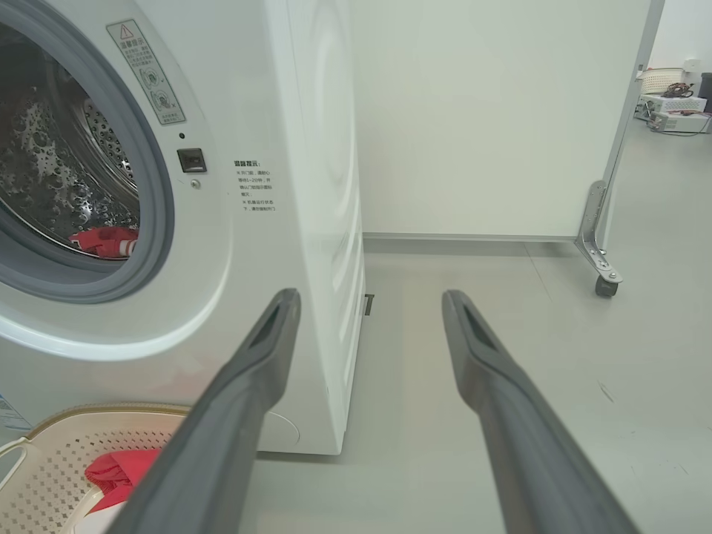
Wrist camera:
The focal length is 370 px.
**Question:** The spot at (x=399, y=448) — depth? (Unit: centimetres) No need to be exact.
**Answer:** About 54 cm

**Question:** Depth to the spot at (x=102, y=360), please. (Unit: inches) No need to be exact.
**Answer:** About 17 in

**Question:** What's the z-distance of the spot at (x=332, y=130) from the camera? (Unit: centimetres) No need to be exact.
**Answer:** About 43 cm

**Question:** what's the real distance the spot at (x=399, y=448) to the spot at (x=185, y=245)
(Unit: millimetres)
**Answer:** About 411 mm

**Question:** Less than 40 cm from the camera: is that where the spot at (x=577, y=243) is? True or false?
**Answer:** False

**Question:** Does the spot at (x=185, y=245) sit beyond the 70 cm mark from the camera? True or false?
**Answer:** False

